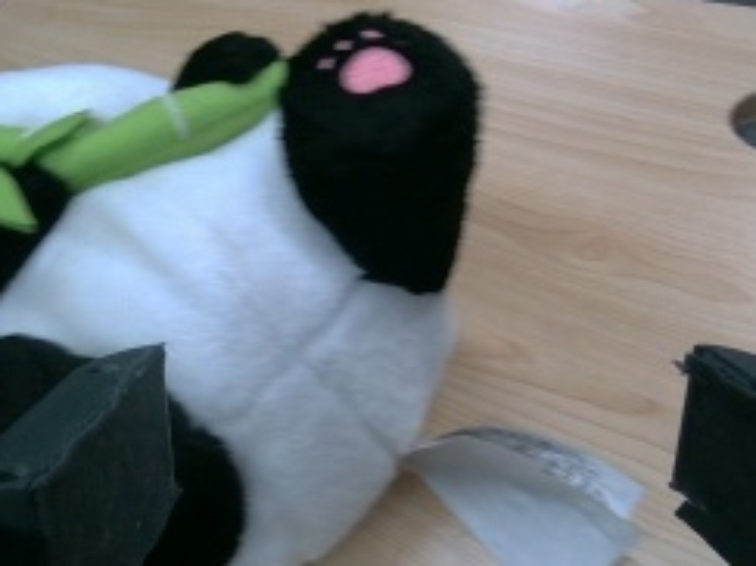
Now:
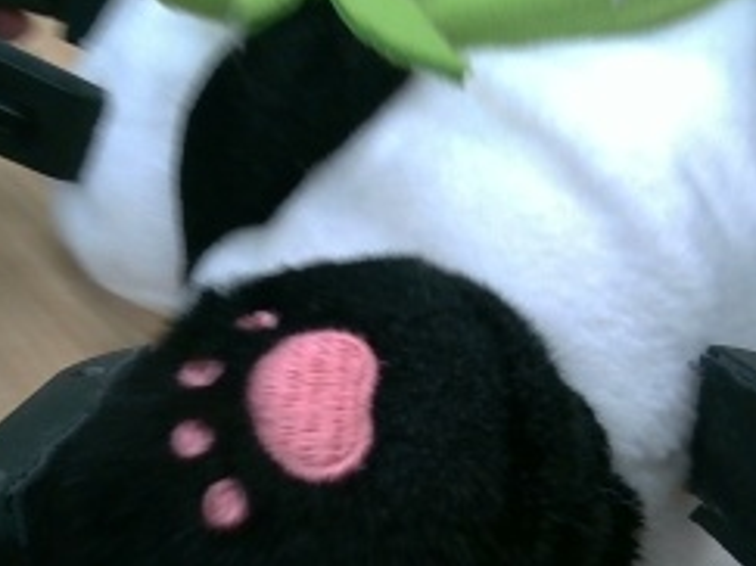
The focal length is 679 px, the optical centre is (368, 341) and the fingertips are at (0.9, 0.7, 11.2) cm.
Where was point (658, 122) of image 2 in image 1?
[209, 217]
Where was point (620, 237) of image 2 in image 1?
[175, 290]
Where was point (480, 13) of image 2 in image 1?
[97, 166]
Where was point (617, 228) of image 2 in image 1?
[173, 285]
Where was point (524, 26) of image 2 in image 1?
[127, 169]
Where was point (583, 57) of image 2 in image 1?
[168, 175]
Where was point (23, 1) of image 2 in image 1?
out of view
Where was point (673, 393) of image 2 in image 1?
[229, 374]
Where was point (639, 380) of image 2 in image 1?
[202, 372]
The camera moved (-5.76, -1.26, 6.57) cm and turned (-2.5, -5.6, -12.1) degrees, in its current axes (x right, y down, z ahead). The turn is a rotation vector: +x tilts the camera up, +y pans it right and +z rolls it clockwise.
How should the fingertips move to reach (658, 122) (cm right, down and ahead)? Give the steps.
Match in image 1: (209, 217)
Lens distortion: small
Without the rotation = (209, 217) rotated by (2.5, 5.6, 12.1) degrees = (308, 165)
Parallax in x = 308 - 658 = -350 px
Pixels from centre = 308 - 368 = -60 px
Depth = (focal length * move right - pixels from centre * move ahead) / parallax = (679 * (-5.76) - (-60) * 6.57) / (-350) = (-3911.04 - (-394.2)) / (-350) = -3516.84 / (-350) = 10.0 cm
Right of the camera = (x - centre x) * depth / focal length = (658 - 368) * 10.0 / 679 = 4.3 cm
Down from the camera = (y - centre y) * depth / focal length = (122 - 341) * 10.0 / 679 = -3.2 cm
From the fingertips = (right, down, depth) - fingertips = (4.3, -3.2, 10.0) - (0.9, 0.7, 11.2) = (3.4, -3.9, -1.2) cm
Would the fingertips close on that exact spot? no
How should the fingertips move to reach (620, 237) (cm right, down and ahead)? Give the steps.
Match in image 1: (175, 290)
Lens distortion: small
Without the rotation = (175, 290) rotated by (2.5, 5.6, 12.1) degrees = (261, 230)
Parallax in x = 261 - 620 = -359 px
Pixels from centre = 261 - 368 = -107 px
Depth = (focal length * move right - pixels from centre * move ahead) / parallax = (679 * (-5.76) - (-107) * 6.57) / (-359) = (-3911.04 - (-702.99)) / (-359) = -3208.05 / (-359) = 8.9 cm
Right of the camera = (x - centre x) * depth / focal length = (620 - 368) * 8.9 / 679 = 3.3 cm
Down from the camera = (y - centre y) * depth / focal length = (237 - 341) * 8.9 / 679 = -1.4 cm
From the fingertips = (right, down, depth) - fingertips = (3.3, -1.4, 8.9) - (0.9, 0.7, 11.2) = (2.4, -2.1, -2.3) cm
Would the fingertips close on that exact spot? no
